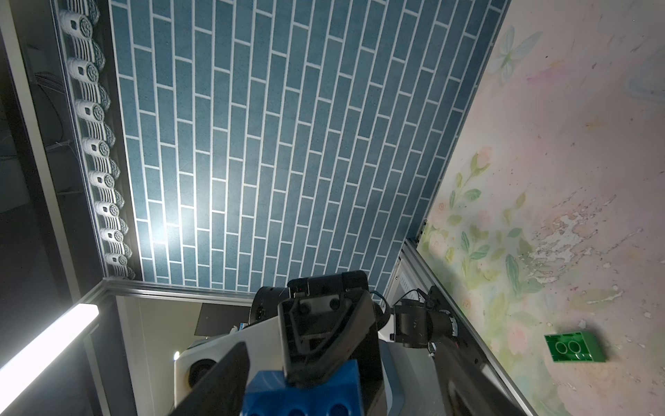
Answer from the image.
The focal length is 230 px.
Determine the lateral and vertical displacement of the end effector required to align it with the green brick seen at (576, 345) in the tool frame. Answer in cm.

Right: 30.8 cm / down: 18.5 cm

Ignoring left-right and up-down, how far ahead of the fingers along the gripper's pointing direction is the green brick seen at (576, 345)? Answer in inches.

5.5 in

